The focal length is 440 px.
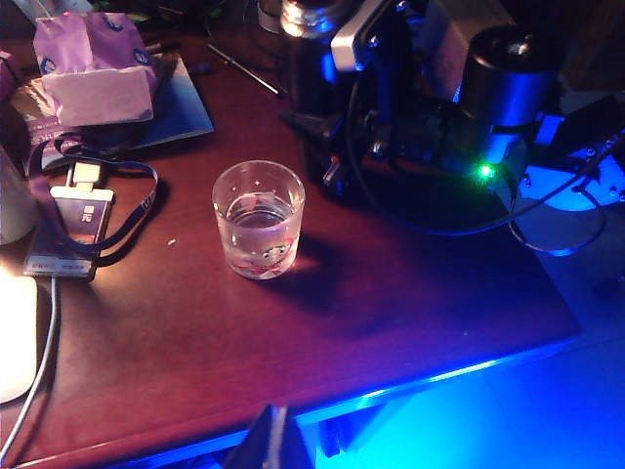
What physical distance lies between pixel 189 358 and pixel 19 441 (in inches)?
5.40

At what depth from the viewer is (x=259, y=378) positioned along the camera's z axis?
1.253 feet

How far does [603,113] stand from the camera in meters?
0.34

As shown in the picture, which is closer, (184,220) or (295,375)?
(295,375)

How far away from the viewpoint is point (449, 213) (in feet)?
1.66

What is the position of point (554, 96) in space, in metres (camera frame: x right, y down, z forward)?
(0.173, -0.103, 0.330)

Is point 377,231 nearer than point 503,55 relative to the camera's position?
No

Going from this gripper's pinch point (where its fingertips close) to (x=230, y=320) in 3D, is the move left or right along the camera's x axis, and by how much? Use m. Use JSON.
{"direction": "left", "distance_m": 0.073}

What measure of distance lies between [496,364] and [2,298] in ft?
1.48

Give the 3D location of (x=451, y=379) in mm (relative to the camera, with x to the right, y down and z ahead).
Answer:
(121, 133, 413)

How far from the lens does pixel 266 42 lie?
647 mm

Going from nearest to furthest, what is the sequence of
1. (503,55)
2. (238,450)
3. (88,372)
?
(238,450) < (503,55) < (88,372)

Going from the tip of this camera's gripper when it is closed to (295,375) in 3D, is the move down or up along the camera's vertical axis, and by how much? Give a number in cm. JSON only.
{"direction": "down", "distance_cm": 8.4}

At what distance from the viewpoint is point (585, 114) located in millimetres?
352

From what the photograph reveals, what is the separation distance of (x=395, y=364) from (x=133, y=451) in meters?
0.23

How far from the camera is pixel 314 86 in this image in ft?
1.24

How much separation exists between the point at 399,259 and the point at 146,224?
0.26 m

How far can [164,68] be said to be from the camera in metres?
0.57

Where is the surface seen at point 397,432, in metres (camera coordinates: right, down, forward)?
(0.195, 0.497, 1.126)

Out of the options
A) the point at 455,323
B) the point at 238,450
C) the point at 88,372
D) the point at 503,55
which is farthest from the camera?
the point at 455,323

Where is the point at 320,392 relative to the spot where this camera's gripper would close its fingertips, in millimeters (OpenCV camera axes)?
(9, 96, 286)

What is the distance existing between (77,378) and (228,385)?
123mm

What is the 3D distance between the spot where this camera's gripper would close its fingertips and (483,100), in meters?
0.29

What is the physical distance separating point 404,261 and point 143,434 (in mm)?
285

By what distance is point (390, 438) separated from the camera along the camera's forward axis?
1.12 m

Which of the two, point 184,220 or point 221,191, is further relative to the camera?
point 184,220

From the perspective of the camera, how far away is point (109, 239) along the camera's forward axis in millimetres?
429
